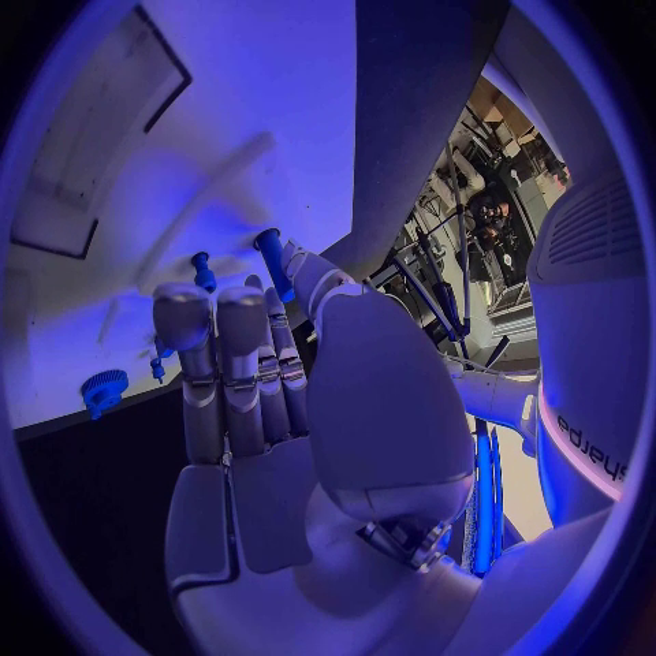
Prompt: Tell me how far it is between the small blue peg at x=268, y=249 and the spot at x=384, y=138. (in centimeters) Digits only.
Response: 11.5

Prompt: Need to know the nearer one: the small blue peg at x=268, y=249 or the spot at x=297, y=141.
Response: spot at x=297, y=141

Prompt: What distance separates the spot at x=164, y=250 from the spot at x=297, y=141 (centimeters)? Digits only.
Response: 8.9

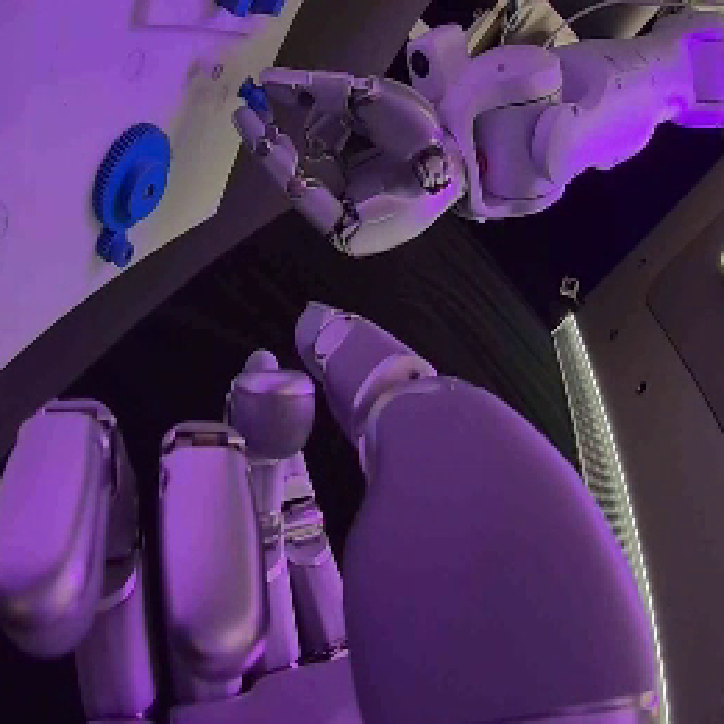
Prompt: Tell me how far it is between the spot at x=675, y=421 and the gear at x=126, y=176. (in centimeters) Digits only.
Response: 221.7

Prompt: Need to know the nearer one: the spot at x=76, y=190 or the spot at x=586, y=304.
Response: spot at x=76, y=190

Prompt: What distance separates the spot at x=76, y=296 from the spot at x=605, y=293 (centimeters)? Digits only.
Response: 301.0

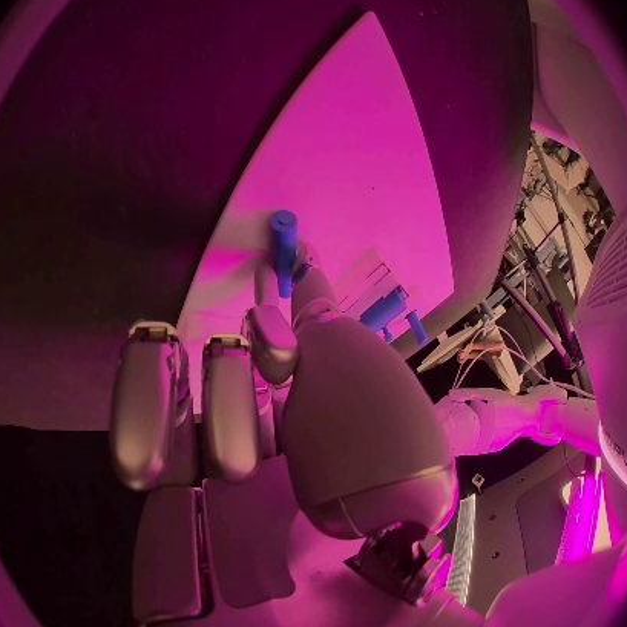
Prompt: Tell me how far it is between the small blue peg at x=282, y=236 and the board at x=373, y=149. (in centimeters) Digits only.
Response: 6.4

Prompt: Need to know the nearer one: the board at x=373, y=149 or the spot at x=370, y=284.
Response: board at x=373, y=149

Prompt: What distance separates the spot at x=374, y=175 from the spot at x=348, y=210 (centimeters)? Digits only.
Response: 2.4

